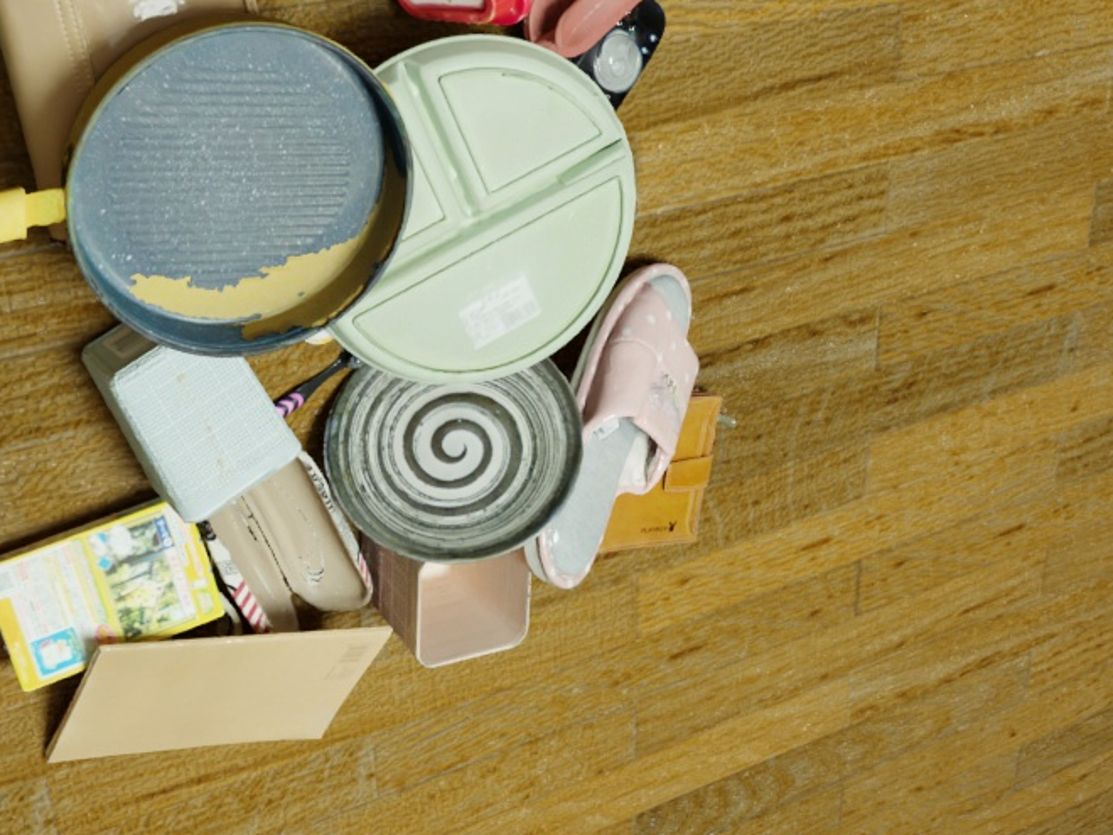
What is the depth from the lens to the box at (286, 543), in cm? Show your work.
Edge pixels: (285, 465), (359, 609)
Real size parallel to the image plane ≈ 11.1 cm
Size in pixels = √((359 − 285)² + (609 − 465)²) = 162 px
Focal length ≈ 1550 px
Distance from the camera = focal length × real size ÷ size in pixels = 1550 × 11.1 ÷ 162 = 106.2 cm
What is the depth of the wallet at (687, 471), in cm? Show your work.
Edge pixels: (697, 393), (647, 548)
Real size parallel to the image plane ≈ 13.0 cm
Size in pixels = √((697 − 647)² + (548 − 393)²) = 163 px
Distance from the camera = focal length × real size ÷ size in pixels = 1550 × 13.0 ÷ 163 = 123.6 cm
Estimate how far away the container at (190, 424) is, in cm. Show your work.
Edge pixels: (119, 326), (232, 501)
Real size parallel to the image plane ≈ 13.3 cm
Size in pixels = √((232 − 119)² + (501 − 326)²) = 208 px
Distance from the camera = focal length × real size ÷ size in pixels = 1550 × 13.3 ÷ 208 = 99.1 cm
